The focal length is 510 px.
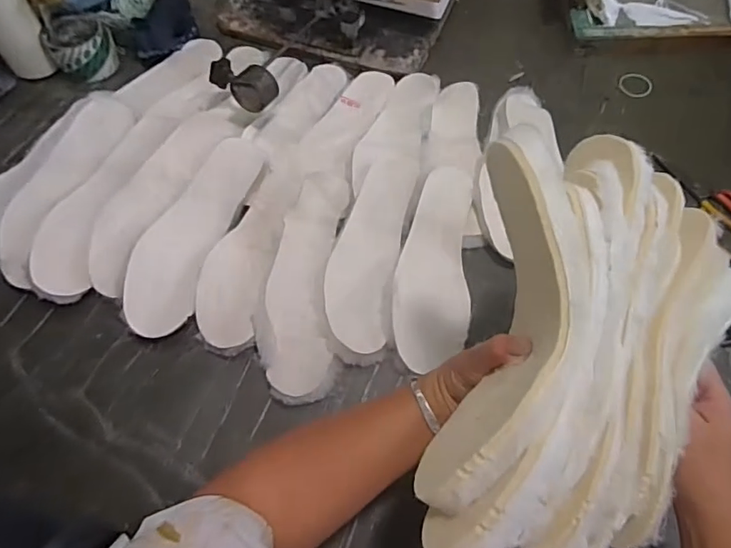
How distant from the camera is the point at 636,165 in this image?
0.343 metres

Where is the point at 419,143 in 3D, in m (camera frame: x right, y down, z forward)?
(0.077, -0.178, 0.692)

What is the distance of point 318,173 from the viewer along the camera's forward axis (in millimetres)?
649

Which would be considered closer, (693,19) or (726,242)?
(726,242)

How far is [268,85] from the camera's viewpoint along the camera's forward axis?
2.207ft

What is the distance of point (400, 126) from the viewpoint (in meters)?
0.709

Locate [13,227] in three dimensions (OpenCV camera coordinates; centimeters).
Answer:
(-38.8, -5.3, 63.6)

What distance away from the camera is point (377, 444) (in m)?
0.425

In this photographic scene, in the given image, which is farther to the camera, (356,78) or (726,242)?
(356,78)

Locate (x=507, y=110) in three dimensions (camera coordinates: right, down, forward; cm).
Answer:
(19.7, -22.4, 67.9)

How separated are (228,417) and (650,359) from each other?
41.4 cm

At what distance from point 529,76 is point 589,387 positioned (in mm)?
605

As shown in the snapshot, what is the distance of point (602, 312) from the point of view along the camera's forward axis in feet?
1.060

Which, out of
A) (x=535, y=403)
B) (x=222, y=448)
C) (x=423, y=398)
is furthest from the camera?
(x=222, y=448)

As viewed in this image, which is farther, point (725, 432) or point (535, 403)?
point (725, 432)

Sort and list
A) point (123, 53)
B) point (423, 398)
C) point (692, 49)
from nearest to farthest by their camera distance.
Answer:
point (423, 398) < point (692, 49) < point (123, 53)

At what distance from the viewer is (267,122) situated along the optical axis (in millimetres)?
719

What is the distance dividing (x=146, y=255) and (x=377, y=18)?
52.2cm

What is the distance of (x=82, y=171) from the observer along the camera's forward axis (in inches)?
26.32

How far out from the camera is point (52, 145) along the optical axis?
2.279 feet

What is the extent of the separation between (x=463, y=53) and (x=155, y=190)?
48.9 centimetres

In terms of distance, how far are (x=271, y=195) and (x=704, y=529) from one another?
554mm

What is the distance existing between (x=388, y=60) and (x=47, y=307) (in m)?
0.559
